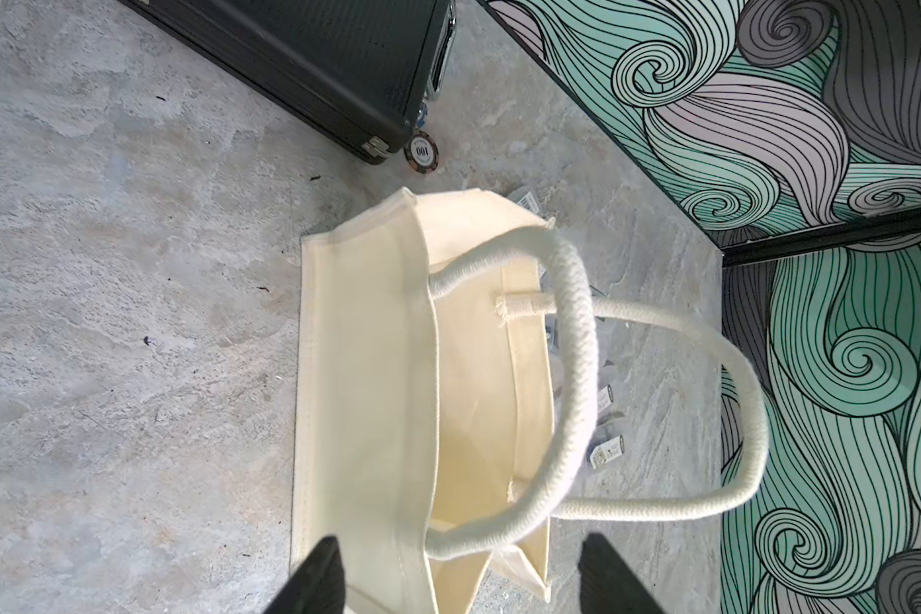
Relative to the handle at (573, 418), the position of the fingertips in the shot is lower.
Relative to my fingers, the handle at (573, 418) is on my right.
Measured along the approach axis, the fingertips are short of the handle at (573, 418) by 0.042 m.
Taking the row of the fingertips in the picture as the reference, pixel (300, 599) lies below it.
